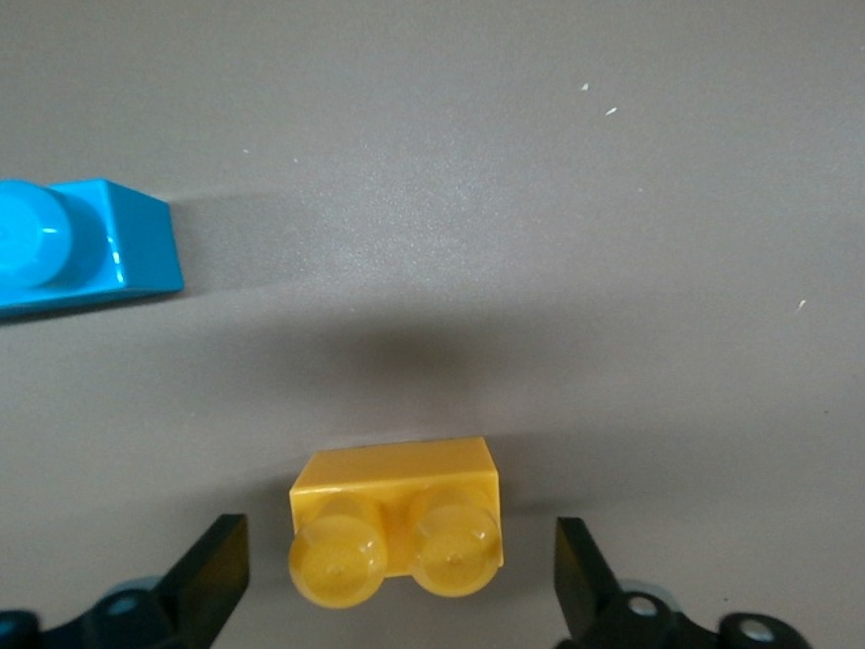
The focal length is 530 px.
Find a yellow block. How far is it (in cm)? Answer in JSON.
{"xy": [388, 510], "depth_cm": 15.5}
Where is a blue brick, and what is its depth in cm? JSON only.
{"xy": [85, 242], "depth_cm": 13.4}
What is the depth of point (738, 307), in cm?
19.3
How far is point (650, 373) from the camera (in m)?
0.193
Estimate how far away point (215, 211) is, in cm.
18.0
